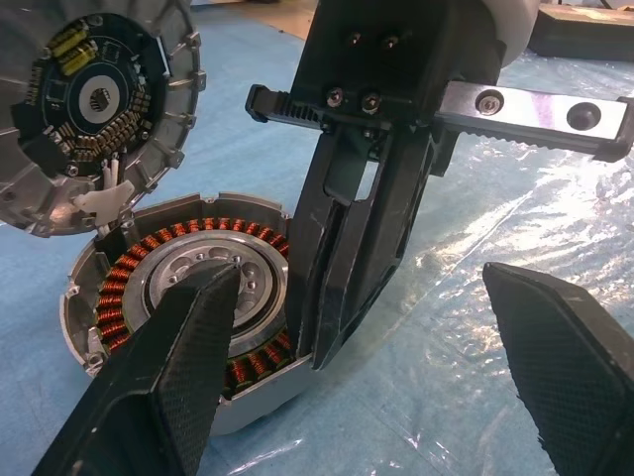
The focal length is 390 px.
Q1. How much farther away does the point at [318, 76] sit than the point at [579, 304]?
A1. 1.4 inches

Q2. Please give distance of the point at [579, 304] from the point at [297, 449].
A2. 4.0 inches

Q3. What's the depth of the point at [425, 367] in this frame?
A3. 6.4 inches

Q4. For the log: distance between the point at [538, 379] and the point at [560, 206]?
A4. 9.0 inches

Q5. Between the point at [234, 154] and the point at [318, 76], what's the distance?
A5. 7.1 inches

